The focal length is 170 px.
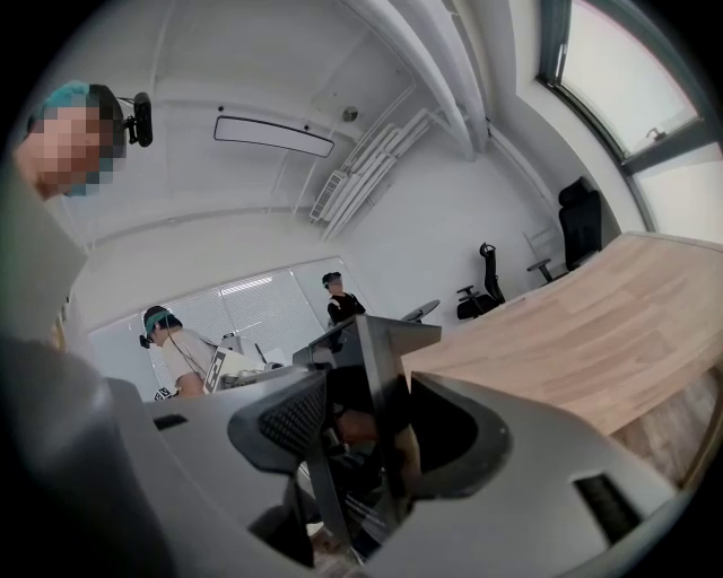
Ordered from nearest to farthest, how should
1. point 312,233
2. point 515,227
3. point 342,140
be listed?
point 515,227 → point 342,140 → point 312,233

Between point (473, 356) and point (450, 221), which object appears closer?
point (473, 356)

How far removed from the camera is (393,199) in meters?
2.463

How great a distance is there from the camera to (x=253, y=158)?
1577 mm

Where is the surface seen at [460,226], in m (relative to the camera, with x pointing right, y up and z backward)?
(1.248, 0.824, -1.983)

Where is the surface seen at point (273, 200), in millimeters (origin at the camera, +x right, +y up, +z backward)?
(-1436, 1423, -2363)

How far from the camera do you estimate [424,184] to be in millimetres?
2124

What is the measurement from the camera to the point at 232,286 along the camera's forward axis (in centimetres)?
188.1

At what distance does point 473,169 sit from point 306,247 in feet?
8.936

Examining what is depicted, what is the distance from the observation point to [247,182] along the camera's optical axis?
72.04 inches

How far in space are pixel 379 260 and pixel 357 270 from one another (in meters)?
0.527

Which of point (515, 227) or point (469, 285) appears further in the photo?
point (469, 285)

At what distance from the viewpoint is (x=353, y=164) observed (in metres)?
2.158

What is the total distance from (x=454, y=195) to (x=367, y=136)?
1.403 metres

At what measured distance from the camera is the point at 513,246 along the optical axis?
162.4cm

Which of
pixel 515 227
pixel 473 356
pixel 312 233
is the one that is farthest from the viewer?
pixel 312 233

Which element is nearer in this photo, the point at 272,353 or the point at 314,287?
the point at 272,353

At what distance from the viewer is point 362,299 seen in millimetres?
3084

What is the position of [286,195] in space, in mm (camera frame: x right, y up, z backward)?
(-1257, 1517, -2428)

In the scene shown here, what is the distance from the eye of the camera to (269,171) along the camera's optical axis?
187.3cm

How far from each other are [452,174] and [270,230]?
9.209 feet

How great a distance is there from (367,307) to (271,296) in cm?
164.5

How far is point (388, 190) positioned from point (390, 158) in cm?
54.2
